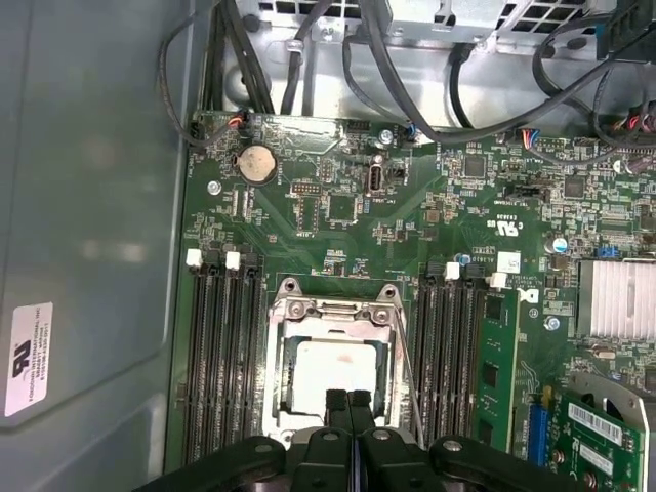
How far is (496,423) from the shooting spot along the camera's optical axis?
20.0 centimetres

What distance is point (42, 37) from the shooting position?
0.370 feet

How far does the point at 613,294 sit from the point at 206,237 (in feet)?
0.740

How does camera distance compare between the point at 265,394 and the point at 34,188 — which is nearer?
the point at 34,188

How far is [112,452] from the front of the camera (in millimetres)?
174

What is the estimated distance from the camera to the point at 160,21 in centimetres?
18.8

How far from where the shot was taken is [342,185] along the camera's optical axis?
0.752 feet

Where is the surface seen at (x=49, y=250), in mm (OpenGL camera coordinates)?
(-84, 0, -122)

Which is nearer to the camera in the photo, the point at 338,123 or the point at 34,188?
the point at 34,188

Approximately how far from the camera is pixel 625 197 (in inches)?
9.07

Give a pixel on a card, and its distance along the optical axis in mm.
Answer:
[600, 429], 176 mm

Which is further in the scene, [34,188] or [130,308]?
[130,308]

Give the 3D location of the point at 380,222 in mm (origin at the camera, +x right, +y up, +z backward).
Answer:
(31, 16, -229)

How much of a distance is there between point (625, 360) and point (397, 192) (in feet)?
0.527

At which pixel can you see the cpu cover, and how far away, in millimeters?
(280, 360), 218 millimeters

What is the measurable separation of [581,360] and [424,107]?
0.172m

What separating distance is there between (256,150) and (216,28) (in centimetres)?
8.6

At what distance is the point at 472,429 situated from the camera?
0.721 feet

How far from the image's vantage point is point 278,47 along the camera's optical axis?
24.9 centimetres
